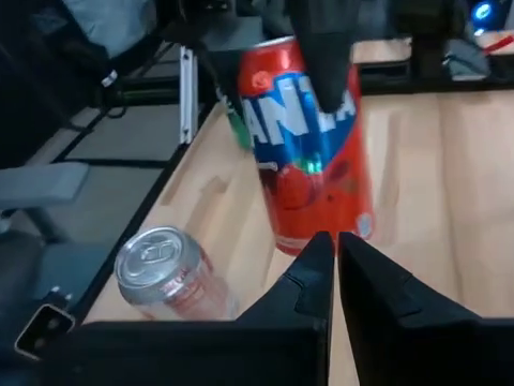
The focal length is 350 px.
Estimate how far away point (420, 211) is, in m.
0.384
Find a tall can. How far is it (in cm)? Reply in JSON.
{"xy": [308, 146], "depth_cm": 17.3}
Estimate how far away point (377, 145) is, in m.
0.470
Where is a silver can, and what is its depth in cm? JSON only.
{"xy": [168, 283], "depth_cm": 24.2}
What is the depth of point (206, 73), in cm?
59.2
